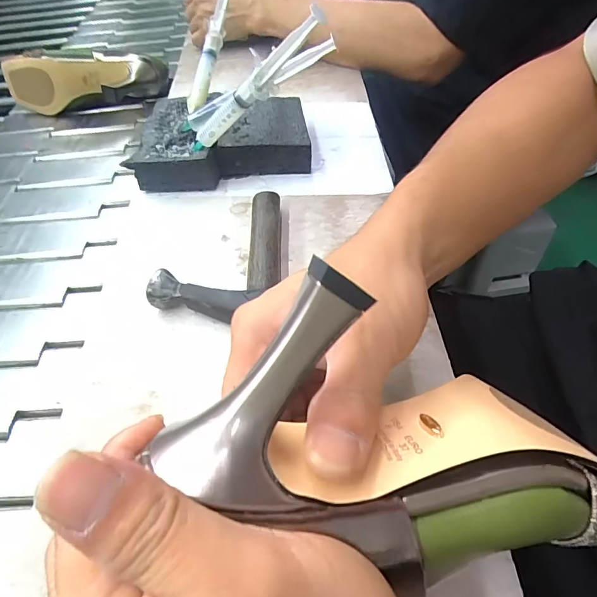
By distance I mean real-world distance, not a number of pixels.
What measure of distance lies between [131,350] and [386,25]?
18.72 inches

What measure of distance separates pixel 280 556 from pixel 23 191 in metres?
0.58

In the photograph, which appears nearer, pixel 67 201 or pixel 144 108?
pixel 67 201

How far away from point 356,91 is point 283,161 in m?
0.18

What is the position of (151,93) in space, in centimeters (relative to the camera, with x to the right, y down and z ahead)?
(-22.6, -31.6, 63.3)

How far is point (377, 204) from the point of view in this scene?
14.66 inches

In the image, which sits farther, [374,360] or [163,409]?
[163,409]

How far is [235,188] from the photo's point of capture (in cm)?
39.9

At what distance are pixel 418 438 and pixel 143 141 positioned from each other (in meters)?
0.37

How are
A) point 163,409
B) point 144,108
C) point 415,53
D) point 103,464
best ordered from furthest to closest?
point 144,108 > point 415,53 > point 163,409 > point 103,464

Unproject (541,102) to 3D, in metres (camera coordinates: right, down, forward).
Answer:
(0.152, -0.123, 0.261)

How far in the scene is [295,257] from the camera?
33.8 cm

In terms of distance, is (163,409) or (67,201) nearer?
(163,409)

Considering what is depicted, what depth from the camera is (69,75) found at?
0.60 metres

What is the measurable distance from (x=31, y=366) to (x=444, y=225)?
1.148ft

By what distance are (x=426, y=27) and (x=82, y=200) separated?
459mm

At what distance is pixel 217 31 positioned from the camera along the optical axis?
0.43m

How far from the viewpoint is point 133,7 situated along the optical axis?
39.64 inches

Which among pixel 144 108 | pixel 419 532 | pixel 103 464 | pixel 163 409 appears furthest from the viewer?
pixel 144 108

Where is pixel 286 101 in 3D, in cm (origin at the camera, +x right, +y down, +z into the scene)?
(-1.3, -20.5, 43.0)

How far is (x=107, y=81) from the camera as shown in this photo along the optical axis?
611 millimetres

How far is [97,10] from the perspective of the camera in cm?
100.7

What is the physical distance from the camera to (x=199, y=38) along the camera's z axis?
60.4 centimetres
